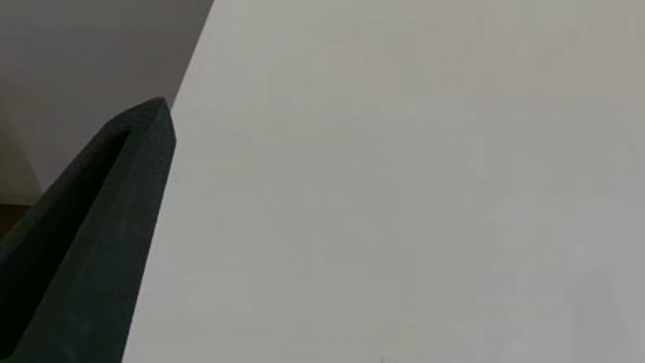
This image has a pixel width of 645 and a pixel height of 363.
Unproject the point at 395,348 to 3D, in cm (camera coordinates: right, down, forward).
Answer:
(3.1, 6.9, 31.5)

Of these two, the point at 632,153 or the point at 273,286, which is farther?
the point at 632,153

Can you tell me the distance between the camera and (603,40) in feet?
1.476

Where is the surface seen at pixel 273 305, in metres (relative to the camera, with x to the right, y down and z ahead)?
(-0.020, 0.053, 0.331)

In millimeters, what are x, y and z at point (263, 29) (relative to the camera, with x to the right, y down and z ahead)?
(-34, -92, 460)

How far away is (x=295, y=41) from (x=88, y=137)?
2.168 feet

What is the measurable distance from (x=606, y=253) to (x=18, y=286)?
0.305 metres

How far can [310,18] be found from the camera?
1.532ft

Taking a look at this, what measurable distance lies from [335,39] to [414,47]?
1.89 inches

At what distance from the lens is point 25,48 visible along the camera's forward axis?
0.940m

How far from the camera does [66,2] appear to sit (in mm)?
876

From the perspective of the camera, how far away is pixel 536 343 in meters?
0.313

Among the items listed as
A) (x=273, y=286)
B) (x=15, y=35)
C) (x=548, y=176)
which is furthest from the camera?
(x=15, y=35)

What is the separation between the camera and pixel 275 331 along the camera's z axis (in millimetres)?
322

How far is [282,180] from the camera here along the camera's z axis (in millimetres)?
378

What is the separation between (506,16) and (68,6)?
58.0cm

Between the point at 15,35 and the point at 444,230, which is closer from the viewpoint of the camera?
the point at 444,230

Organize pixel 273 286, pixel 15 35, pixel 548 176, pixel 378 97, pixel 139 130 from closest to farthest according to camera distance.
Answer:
pixel 139 130
pixel 273 286
pixel 548 176
pixel 378 97
pixel 15 35

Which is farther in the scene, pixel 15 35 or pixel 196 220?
pixel 15 35

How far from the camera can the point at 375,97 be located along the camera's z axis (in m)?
0.418

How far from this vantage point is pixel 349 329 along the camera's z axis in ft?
1.055

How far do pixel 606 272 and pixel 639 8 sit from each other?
0.222 meters

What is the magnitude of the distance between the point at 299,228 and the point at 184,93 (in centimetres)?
11.6
